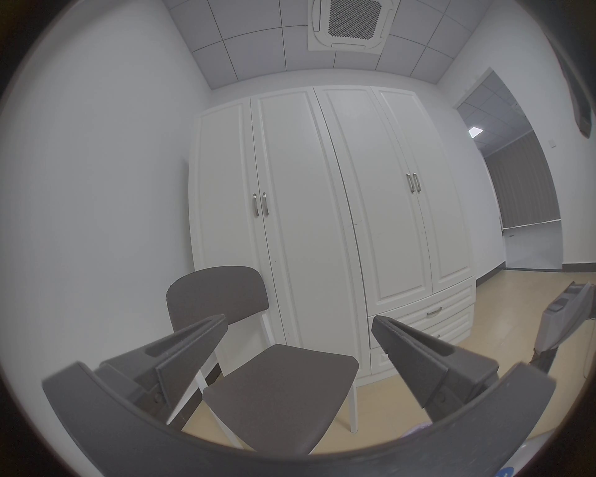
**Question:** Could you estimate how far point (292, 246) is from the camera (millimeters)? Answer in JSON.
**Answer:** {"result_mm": 714}

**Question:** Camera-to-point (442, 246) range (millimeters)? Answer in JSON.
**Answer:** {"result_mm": 695}

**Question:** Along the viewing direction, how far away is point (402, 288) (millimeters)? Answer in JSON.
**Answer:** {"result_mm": 688}

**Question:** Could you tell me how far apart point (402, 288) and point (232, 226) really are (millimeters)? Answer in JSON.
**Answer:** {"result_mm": 880}

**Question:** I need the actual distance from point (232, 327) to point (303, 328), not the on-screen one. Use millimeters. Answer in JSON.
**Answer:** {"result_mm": 341}

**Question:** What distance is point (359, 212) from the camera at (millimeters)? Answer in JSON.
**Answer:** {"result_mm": 718}

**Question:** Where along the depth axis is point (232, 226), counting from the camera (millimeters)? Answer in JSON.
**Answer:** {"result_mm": 726}

